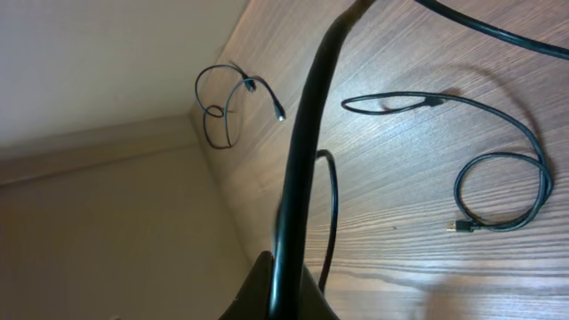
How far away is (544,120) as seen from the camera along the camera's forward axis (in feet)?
1.00

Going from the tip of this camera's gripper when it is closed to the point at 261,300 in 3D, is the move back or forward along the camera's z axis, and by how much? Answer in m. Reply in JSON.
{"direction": "back", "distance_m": 0.033}

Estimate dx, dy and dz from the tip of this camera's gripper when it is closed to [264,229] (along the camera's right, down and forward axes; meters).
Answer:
(-0.049, 0.167, 0.734)

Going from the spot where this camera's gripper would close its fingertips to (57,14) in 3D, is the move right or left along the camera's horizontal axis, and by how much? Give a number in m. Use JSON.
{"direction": "left", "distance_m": 0.368}

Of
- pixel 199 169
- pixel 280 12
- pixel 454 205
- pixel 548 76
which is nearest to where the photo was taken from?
pixel 548 76

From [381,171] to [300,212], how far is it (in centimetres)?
43.8

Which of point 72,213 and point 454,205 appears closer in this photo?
point 454,205

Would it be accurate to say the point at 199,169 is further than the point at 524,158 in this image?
Yes

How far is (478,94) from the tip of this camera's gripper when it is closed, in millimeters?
362

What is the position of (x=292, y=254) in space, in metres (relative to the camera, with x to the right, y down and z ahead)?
(0.002, 0.022, 0.068)

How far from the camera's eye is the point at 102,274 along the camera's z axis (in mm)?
766

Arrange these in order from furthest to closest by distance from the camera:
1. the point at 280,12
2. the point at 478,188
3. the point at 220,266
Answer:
the point at 220,266, the point at 280,12, the point at 478,188

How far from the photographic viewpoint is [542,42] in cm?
29.1

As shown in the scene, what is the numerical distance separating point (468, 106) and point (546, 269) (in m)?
0.21

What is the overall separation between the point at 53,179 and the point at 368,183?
2.700ft

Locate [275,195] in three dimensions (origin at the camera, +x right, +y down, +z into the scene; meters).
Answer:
(-0.016, 0.091, 0.740)

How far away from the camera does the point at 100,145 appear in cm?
86.2

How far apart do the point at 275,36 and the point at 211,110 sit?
0.38 metres

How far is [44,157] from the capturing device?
2.584ft

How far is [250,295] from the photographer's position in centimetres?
6.4

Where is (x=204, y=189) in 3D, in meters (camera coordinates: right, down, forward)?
(-0.259, 0.101, 0.965)

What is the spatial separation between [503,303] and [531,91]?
0.28 m

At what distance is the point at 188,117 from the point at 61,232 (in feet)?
1.63

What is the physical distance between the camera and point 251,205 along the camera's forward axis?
33.52 inches

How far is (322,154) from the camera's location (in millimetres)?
566

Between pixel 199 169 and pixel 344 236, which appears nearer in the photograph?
pixel 344 236

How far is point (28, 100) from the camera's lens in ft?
2.06
